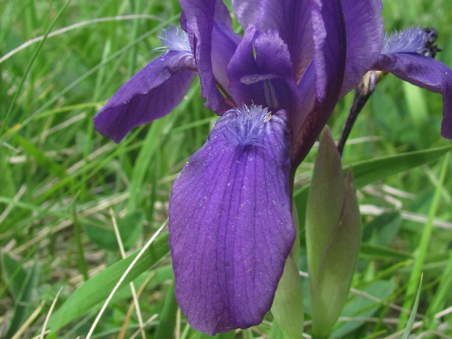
The longest visible dimension of the green bud sheath @ (331, 236) is 0.044 m.
To grasp the drooping fall petal @ (233, 222), the gripper must open about 0.022 m.
The span of the green bud sheath @ (331, 236) from edge to edge is 0.011 m.
The depth of the blade-like leaf @ (379, 170) is 0.193 m.
The 3D distance between the purple flower with veins @ (266, 70) and the blade-like leaf @ (379, 170) comes to 0.046 m.
Depth-wise, of the purple flower with veins @ (266, 70) and the drooping fall petal @ (233, 222), the nearer is the drooping fall petal.
